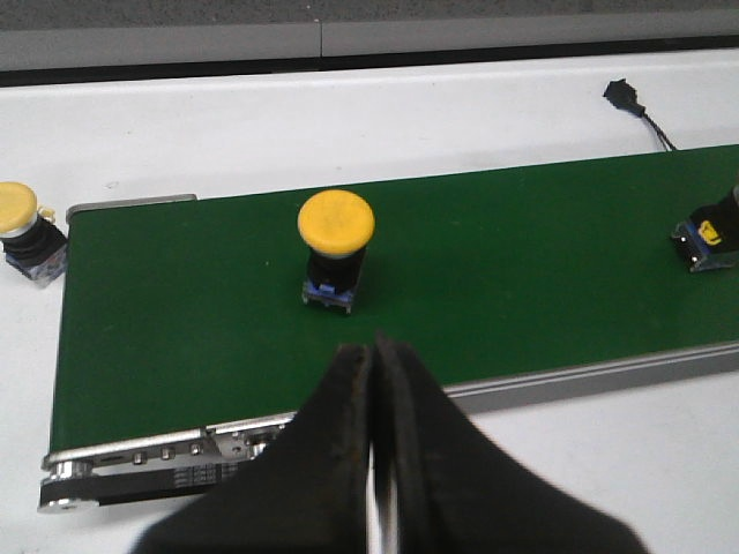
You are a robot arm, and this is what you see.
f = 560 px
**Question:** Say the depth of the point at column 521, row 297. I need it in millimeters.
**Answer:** The distance between the lens and the point at column 521, row 297 is 349 millimeters.

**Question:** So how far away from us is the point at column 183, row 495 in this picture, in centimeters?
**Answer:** Looking through the camera, the point at column 183, row 495 is about 31.3 centimeters away.

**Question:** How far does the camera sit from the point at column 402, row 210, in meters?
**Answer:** In this image, the depth of the point at column 402, row 210 is roughly 0.375 meters.

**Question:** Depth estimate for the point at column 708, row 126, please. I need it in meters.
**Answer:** The point at column 708, row 126 sits 0.535 meters from the camera.

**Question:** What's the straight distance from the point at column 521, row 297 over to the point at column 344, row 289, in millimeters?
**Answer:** A straight line from the point at column 521, row 297 to the point at column 344, row 289 would be 113 millimeters long.

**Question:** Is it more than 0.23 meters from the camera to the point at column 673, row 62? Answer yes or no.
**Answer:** Yes

